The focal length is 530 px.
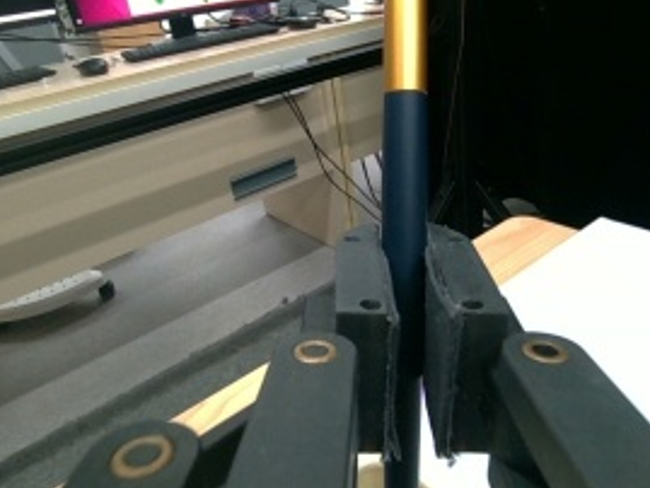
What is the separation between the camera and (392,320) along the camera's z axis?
0.08 meters

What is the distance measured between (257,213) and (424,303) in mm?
2157

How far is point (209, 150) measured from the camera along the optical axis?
1.37m

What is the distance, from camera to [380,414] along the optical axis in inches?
3.19

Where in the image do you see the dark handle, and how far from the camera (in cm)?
(404, 167), 9.7 cm

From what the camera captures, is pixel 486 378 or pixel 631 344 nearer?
pixel 486 378

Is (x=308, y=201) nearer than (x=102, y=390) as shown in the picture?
No

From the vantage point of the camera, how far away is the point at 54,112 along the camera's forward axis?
43.23 inches

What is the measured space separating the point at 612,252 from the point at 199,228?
1.87 metres

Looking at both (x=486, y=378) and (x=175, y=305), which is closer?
(x=486, y=378)

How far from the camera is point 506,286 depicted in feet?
1.53

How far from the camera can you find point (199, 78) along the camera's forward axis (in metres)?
1.24

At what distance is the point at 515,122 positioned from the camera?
139.8 cm

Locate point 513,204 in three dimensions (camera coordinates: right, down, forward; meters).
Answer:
(0.554, -0.117, 1.518)

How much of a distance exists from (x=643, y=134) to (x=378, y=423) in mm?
1307

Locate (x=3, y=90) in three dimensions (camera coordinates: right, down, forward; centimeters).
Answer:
(-74.2, -35.5, 123.1)

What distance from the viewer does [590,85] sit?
1.20 m

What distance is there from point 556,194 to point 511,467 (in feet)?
4.85
